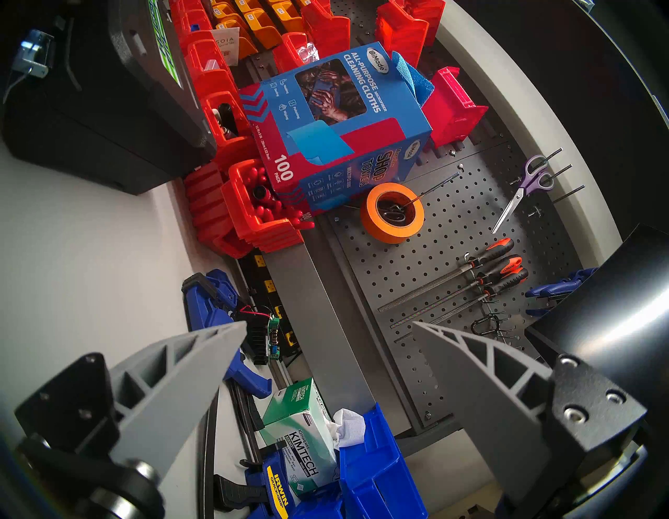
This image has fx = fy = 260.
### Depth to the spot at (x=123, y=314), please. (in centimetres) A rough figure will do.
19 cm, roughly.

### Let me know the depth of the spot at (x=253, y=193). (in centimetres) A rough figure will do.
That's 33 cm.

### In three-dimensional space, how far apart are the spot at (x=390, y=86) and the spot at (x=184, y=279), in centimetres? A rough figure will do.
approx 39 cm

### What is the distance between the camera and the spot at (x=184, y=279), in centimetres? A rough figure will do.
Around 31 cm.

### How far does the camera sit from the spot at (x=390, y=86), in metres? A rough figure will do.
It's 0.34 m away.

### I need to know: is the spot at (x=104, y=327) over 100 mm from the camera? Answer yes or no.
yes

